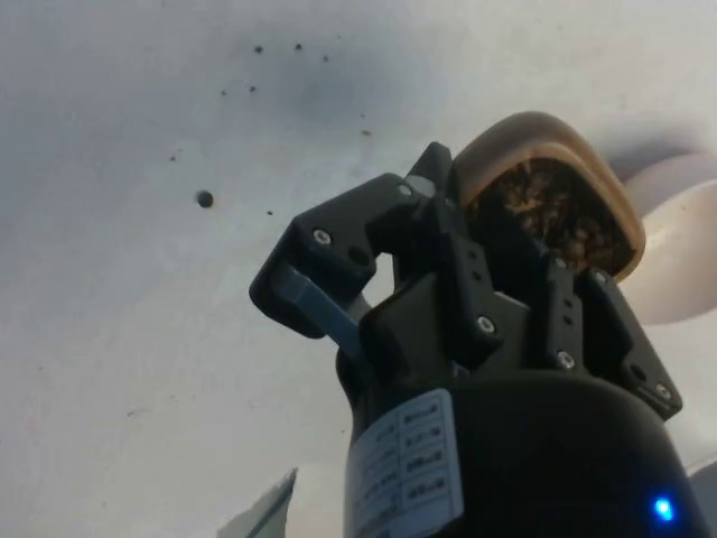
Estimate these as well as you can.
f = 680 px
Q1. Which sits closer to the camera, the point at (560, 101) or the point at (99, 72), in this frame?
A1. the point at (99, 72)

Q2. How far does the point at (560, 101) sit from the point at (197, 24)?
A2. 19.5 cm

Q3. Which of the point at (68, 510) and the point at (197, 24) is the camera farther from?
A3. the point at (68, 510)

Q4. If I drew a straight line from the point at (350, 49) to the point at (328, 103), how long would it be?
A4. 3.0 cm

Q5. Let me know the depth of the point at (157, 249).
A5. 39.7 cm

Q6. Is the point at (328, 103) more distant from the camera than 20 cm?
A6. yes

Q7. Find the real distance, not the image one, between the point at (157, 249) and the point at (68, 510).
A7. 29.0 cm

Q8. the depth at the point at (350, 49)?
A8. 33.4 cm

